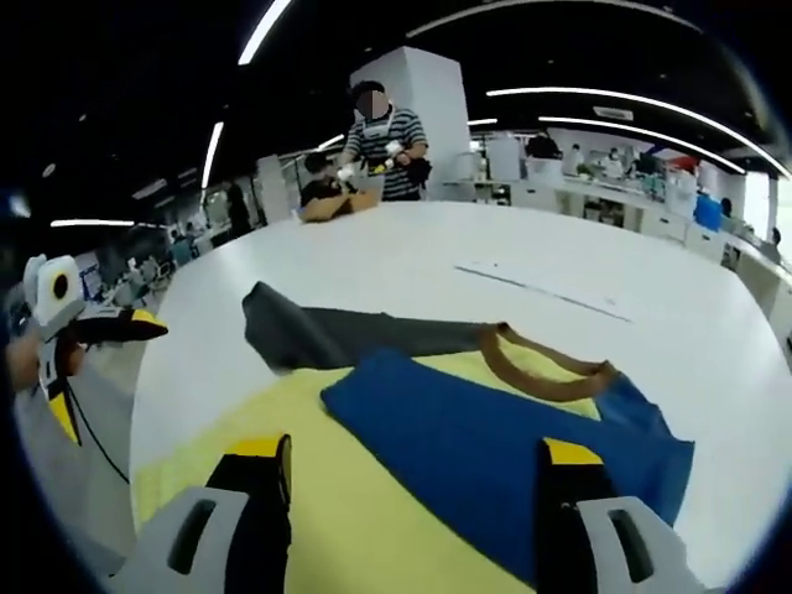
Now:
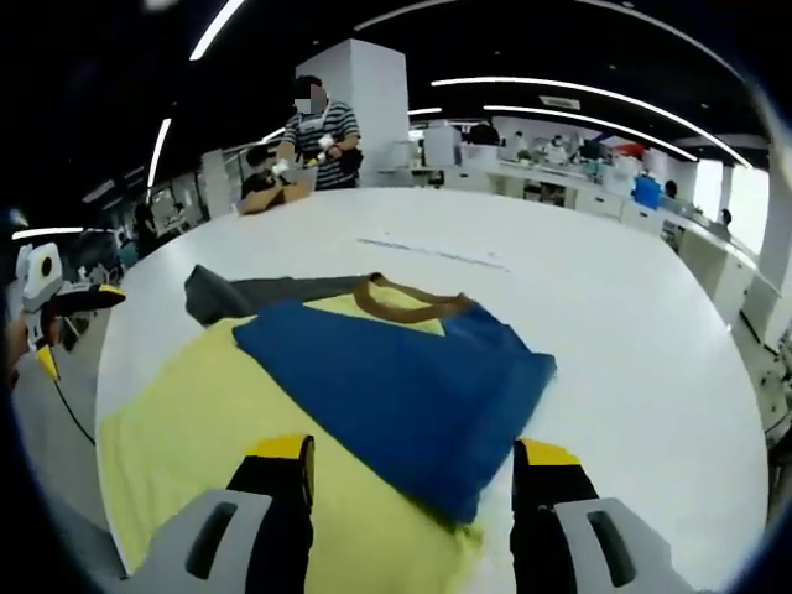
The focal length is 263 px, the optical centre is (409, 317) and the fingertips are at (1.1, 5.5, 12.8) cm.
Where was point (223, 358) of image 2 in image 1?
[306, 423]
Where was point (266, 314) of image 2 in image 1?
[366, 370]
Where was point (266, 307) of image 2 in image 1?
[365, 359]
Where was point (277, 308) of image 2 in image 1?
[382, 363]
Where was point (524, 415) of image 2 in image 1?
[673, 514]
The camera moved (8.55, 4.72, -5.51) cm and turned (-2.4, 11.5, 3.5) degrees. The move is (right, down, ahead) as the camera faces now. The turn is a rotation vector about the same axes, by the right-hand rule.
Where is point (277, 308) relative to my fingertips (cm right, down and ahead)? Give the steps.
In image 1: (382, 363)
Lens distortion: too large to triangulate
Estimated depth ≈ 26.8 cm
Right of the camera ≈ -14.7 cm
Down from the camera ≈ -1.0 cm
Offset = (right, down, depth) − fingertips = (-14.7, -1.0, 26.8) − (1.1, 5.5, 12.8) = (-15.8, -6.5, 14.0) cm
Would closing now pinch that exact spot? no
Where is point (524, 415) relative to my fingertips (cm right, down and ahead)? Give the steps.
In image 1: (673, 514)
Lens distortion: too large to triangulate
Estimated depth ≈ 15.3 cm
Right of the camera ≈ 7.6 cm
Down from the camera ≈ 6.4 cm
Offset = (right, down, depth) − fingertips = (7.6, 6.4, 15.3) − (1.1, 5.5, 12.8) = (6.5, 0.9, 2.5) cm
Would closing now pinch that exact spot? no
